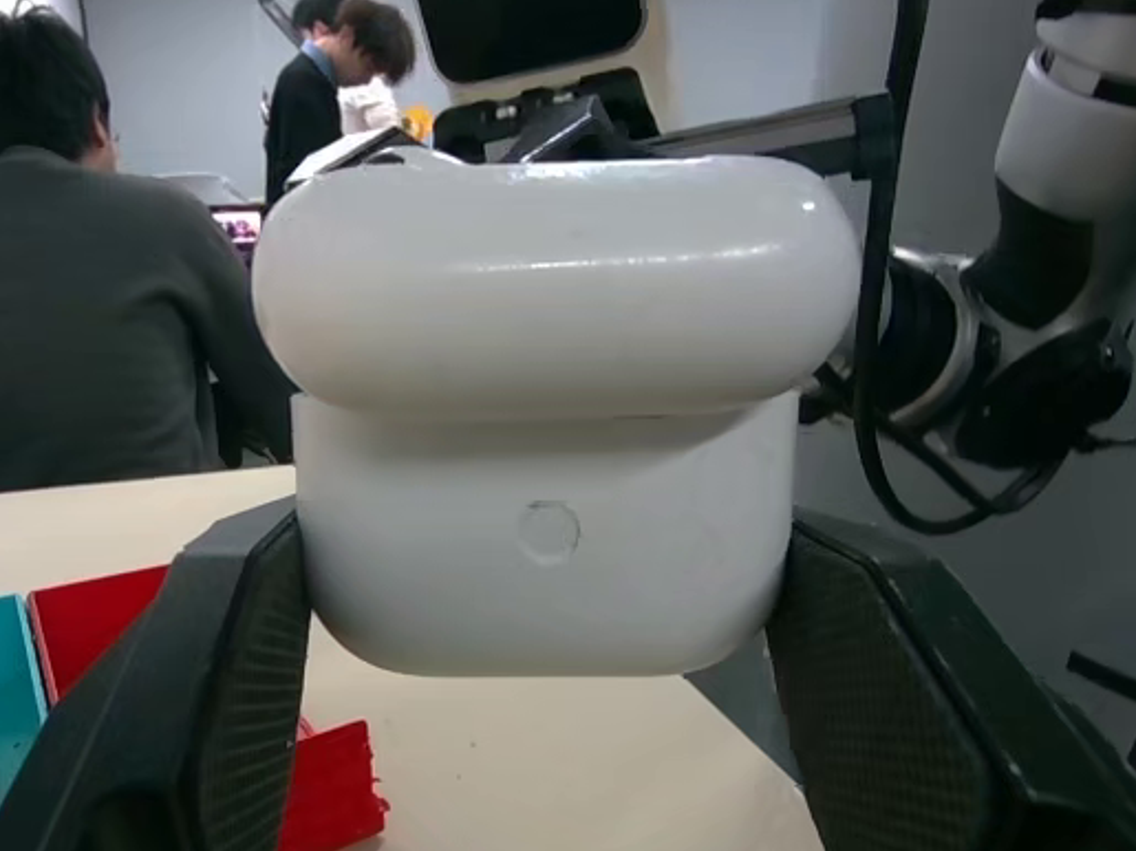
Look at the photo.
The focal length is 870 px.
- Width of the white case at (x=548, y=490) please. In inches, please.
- 1.9 inches.
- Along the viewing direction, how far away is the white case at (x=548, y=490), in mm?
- 83 millimetres.
